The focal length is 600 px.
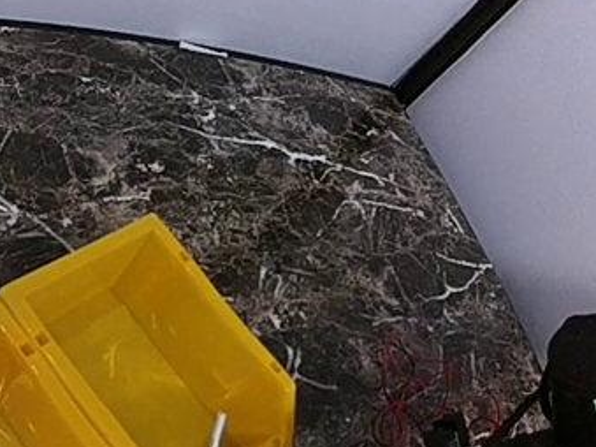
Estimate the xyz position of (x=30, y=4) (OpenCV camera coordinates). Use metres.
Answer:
(-0.256, -0.222, 0.529)

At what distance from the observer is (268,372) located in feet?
1.160

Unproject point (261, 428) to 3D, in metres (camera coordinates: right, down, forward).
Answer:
(-0.023, 0.132, 0.373)

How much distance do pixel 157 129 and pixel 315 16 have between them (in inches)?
11.82

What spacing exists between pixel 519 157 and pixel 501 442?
0.557 metres

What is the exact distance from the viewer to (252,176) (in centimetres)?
57.3

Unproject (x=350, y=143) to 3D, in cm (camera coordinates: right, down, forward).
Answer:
(6.3, -9.6, 72.0)

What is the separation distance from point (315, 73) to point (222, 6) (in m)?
0.191

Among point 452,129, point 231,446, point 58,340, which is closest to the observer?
point 58,340

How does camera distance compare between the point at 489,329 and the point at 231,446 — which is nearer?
the point at 231,446

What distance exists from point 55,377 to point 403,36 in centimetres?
71.3

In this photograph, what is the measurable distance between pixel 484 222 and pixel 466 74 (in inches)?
8.77

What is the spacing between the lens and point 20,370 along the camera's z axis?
0.899ft

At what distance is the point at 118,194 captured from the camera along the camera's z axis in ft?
1.525

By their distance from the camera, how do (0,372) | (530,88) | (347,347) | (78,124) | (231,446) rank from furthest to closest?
(530,88)
(347,347)
(78,124)
(231,446)
(0,372)

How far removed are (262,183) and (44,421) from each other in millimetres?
343

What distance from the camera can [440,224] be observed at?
0.741m

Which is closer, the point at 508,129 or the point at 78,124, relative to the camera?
the point at 78,124

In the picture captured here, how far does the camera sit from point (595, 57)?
72.7 cm

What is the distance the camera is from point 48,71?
0.497m

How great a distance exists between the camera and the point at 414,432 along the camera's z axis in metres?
0.508

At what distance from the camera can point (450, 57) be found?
877mm

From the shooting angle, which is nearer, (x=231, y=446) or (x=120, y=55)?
(x=231, y=446)
